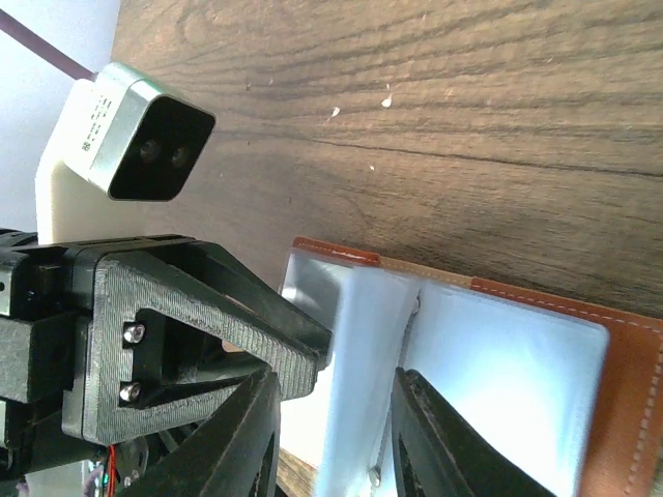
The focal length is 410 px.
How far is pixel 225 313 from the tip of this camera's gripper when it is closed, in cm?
5.6

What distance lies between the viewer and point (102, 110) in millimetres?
135

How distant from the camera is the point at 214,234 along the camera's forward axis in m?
0.28

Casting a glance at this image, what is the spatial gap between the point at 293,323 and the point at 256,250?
8.9 cm

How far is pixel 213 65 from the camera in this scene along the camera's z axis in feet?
1.01

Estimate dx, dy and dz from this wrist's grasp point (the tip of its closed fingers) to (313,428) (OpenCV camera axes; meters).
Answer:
(-0.009, 0.050, 0.094)

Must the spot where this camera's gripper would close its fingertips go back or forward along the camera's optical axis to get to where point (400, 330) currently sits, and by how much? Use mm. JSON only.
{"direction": "forward", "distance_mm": 61}

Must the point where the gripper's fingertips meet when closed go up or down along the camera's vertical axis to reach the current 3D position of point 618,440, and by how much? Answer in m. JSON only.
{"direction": "down", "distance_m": 0.018}

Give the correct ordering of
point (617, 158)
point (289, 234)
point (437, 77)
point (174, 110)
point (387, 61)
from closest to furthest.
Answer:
point (617, 158)
point (174, 110)
point (437, 77)
point (387, 61)
point (289, 234)

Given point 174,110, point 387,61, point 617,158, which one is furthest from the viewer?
point 387,61

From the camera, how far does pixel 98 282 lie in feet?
0.43

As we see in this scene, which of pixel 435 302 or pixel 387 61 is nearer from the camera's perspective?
pixel 435 302

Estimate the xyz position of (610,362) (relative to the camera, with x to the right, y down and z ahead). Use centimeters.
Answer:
(7.9, 3.2, 11.2)

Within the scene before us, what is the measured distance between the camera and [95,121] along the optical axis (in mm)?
136

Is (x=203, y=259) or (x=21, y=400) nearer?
(x=21, y=400)

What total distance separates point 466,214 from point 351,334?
0.204 feet

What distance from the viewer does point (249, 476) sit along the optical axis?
0.241 ft

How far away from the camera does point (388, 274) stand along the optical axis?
153 mm

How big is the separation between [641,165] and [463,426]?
10.0 centimetres

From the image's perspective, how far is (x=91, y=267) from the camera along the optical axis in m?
0.13

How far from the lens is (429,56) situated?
0.17m

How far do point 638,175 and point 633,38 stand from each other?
42 millimetres

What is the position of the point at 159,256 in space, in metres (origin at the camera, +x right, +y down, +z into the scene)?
(-0.068, 0.003, 0.162)

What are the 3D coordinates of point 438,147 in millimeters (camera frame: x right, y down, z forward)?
(44, -41, 163)

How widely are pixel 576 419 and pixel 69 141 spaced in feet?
0.60

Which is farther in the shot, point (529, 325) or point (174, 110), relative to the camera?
point (174, 110)
